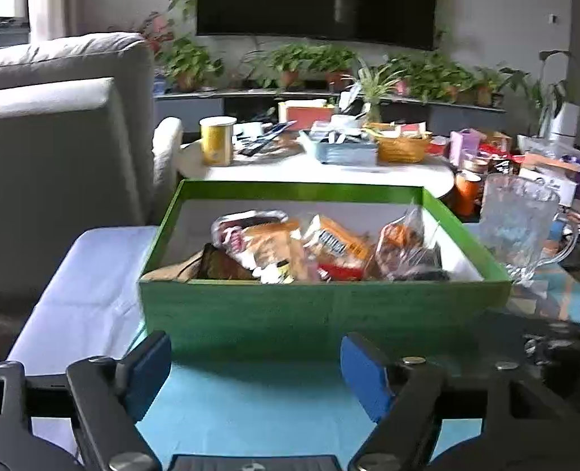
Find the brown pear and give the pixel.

I can't see the brown pear here.

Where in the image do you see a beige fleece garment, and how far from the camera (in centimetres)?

This photo doesn't show any beige fleece garment.

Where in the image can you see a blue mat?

(254, 420)

